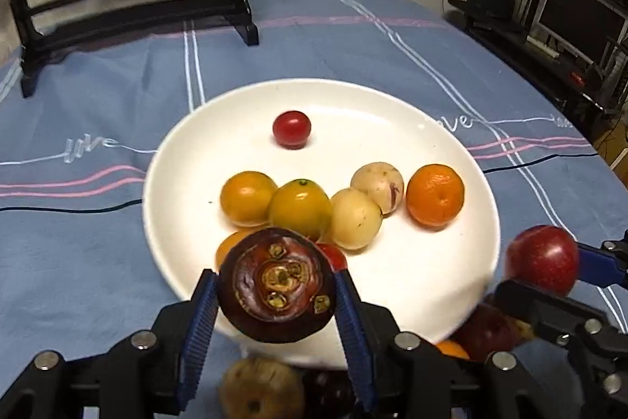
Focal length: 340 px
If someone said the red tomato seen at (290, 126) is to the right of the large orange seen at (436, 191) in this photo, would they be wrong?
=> yes
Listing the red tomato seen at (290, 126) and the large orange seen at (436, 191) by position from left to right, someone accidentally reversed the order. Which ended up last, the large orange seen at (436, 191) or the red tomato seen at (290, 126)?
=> the red tomato
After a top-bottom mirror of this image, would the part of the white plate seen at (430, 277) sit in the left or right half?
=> right
